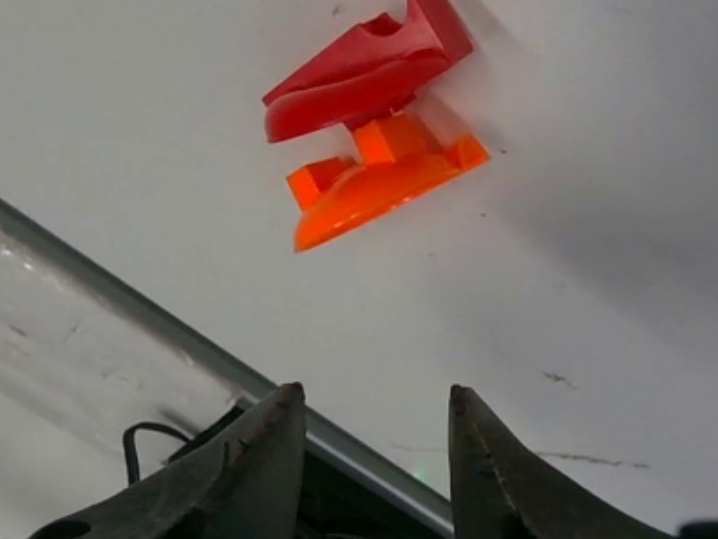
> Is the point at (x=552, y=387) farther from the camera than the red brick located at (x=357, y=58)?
Yep
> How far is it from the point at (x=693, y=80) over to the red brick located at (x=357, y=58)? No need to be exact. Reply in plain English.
I get 0.08 metres.
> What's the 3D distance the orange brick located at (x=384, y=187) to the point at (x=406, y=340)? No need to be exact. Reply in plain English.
Just about 0.09 metres.
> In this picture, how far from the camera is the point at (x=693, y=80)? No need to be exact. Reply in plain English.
Close to 0.16 metres.
